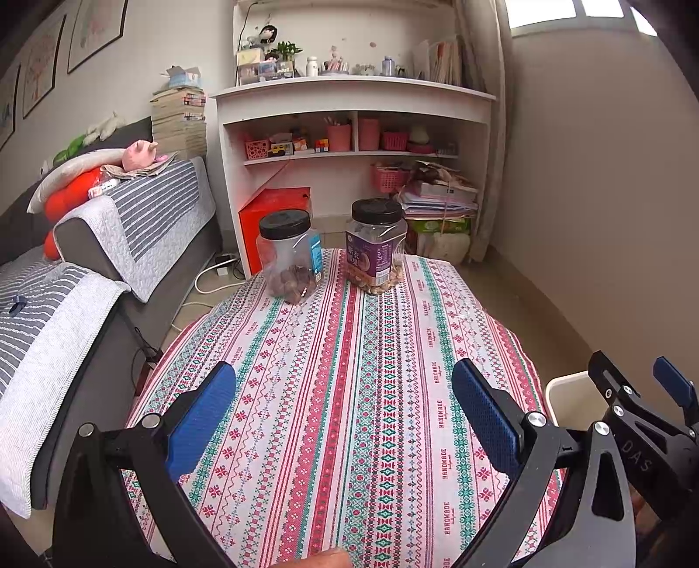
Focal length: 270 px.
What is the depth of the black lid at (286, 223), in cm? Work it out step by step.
Actual span ≈ 9.0 cm
Edges: (259, 229), (310, 219)
Span in the image = √((310 - 259)² + (229 - 219)²) = 52 px
Distance = focal length × actual span / span in the image = 270 × 9.0 / 52 = 46.7 cm
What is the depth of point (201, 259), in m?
1.047
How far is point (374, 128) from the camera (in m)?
1.012
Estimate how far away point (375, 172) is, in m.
1.171
